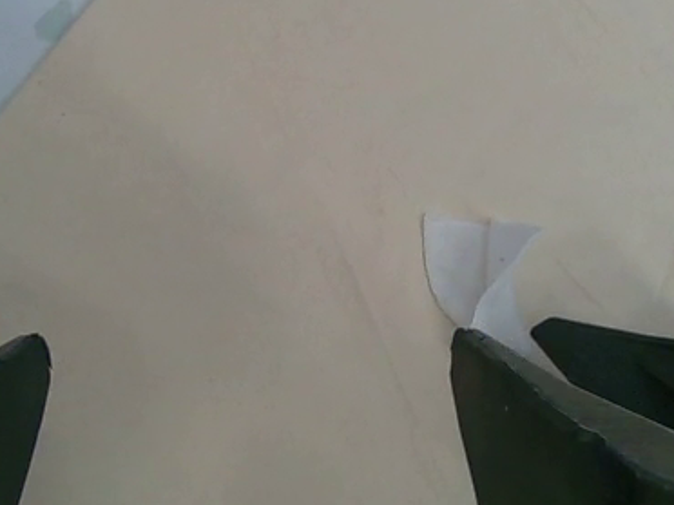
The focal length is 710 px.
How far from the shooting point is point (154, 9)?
273 mm

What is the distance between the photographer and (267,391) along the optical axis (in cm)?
26.7

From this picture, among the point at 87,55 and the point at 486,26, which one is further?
the point at 486,26

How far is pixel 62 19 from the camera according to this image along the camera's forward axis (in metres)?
0.255

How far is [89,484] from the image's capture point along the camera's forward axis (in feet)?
0.762

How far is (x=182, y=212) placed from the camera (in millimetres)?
264

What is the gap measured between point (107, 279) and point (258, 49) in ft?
0.380

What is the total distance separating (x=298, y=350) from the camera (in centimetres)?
27.6

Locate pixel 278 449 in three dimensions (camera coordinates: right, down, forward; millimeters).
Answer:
(-22, 73, 265)

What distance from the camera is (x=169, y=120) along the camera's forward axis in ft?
0.879

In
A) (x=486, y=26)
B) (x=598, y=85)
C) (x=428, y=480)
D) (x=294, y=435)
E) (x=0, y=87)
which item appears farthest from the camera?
(x=598, y=85)

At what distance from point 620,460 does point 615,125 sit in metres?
0.335

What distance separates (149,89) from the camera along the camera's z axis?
10.48 inches

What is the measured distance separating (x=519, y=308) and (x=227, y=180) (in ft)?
0.487

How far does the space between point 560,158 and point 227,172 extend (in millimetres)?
178

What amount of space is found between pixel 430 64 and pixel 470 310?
4.58 inches

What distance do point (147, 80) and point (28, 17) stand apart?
1.91 inches

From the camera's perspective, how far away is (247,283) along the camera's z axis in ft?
0.889

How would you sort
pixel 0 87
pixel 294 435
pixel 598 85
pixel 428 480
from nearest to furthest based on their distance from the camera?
pixel 0 87, pixel 294 435, pixel 428 480, pixel 598 85

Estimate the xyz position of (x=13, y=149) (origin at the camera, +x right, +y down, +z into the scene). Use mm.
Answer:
(-113, -36, 239)

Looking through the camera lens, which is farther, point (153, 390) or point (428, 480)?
point (428, 480)

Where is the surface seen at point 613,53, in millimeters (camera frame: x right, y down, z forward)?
(152, -110, 395)
